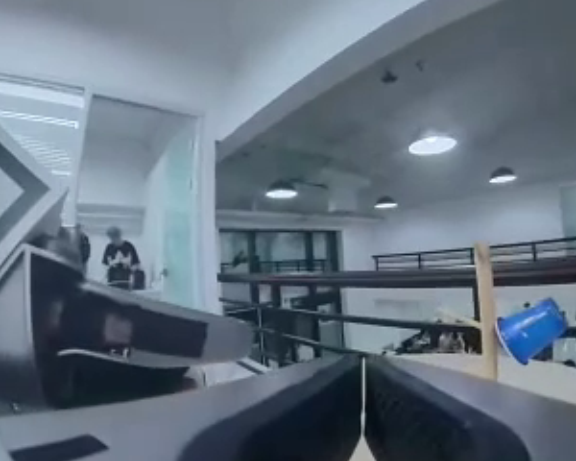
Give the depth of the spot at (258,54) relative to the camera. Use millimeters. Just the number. 2195
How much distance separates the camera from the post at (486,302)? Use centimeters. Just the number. 32.0
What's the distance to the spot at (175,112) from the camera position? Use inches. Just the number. 93.6
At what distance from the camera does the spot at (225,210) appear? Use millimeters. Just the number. 5327
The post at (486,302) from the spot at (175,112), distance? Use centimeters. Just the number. 262.5
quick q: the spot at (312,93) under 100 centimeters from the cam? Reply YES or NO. NO
